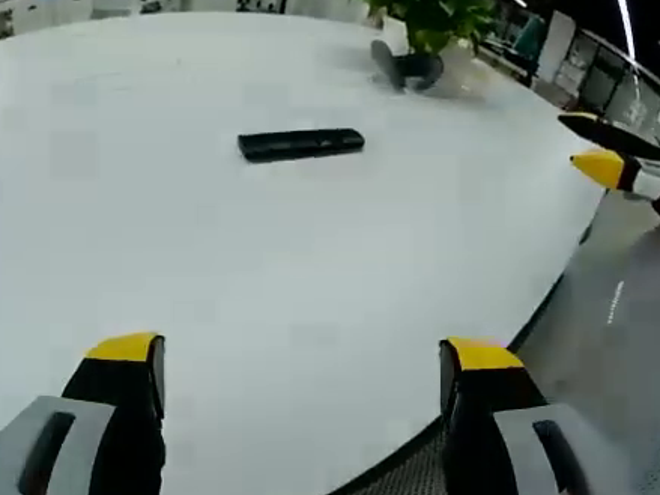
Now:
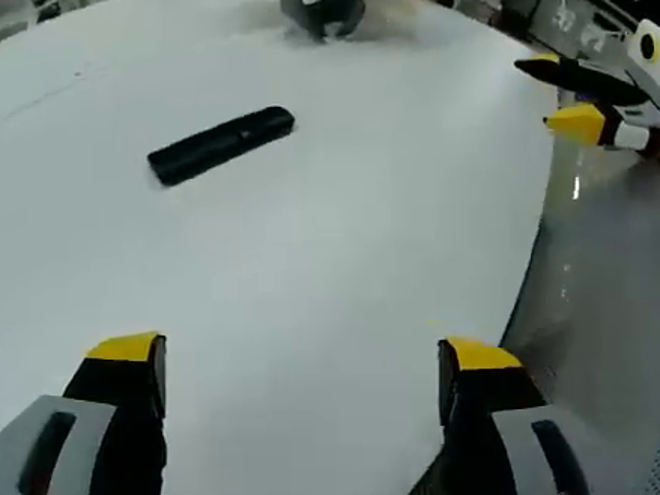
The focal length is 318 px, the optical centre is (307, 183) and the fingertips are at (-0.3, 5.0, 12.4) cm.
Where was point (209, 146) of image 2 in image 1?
[291, 143]
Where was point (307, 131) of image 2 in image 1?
[374, 155]
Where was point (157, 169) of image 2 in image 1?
[243, 147]
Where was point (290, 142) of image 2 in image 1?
[358, 159]
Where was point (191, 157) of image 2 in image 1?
[276, 146]
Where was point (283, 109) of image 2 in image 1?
[356, 132]
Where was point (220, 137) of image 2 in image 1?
[301, 139]
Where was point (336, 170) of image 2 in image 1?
[391, 189]
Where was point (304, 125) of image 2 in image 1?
[373, 150]
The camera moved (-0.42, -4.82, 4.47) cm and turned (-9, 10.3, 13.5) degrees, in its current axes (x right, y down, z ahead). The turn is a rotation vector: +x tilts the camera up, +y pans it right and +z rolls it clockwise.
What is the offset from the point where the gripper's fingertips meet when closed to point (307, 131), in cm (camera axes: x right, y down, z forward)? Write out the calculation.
Match in image 1: (374, 155)
Lens distortion: small
Corrected for the turn = (374, 155) rotated by (9, -10.3, -13.5) degrees = (303, 96)
Parallax in y = 96 - 131 = -35 px
Pixels from centre = 96 - 183 = -87 px
Depth = (focal length * move down - pixels from centre * move ahead) / parallax = (318 * (-4.82) - (-87) * 4.47) / (-35) = (-1532.76 - (-388.89)) / (-35) = -1143.87 / (-35) = 32.7 cm
Right of the camera = (x - centre x) * depth / focal length = (307 - 307) * 32.7 / 318 = 0.0 cm
Down from the camera = (y - centre y) * depth / focal length = (131 - 183) * 32.7 / 318 = -5.3 cm
From the fingertips = (right, down, depth) - fingertips = (0.0, -5.3, 32.7) - (-0.3, 5.0, 12.4) = (0.3, -10.3, 20.3) cm
Between the fingers? no
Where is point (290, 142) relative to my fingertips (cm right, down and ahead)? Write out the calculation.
Match in image 1: (358, 159)
Lens distortion: small
Corrected for the turn = (358, 159) rotated by (9, -10.3, -13.5) degrees = (288, 104)
Parallax in y = 104 - 142 = -38 px
Pixels from centre = 104 - 183 = -79 px
Depth = (focal length * move down - pixels from centre * move ahead) / parallax = (318 * (-4.82) - (-79) * 4.47) / (-38) = (-1532.76 - (-353.13)) / (-38) = -1179.63 / (-38) = 31.0 cm
Right of the camera = (x - centre x) * depth / focal length = (290 - 307) * 31.0 / 318 = -1.7 cm
Down from the camera = (y - centre y) * depth / focal length = (142 - 183) * 31.0 / 318 = -4.0 cm
From the fingertips = (right, down, depth) - fingertips = (-1.7, -4.0, 31.0) - (-0.3, 5.0, 12.4) = (-1.4, -9.0, 18.6) cm
Between the fingers? no
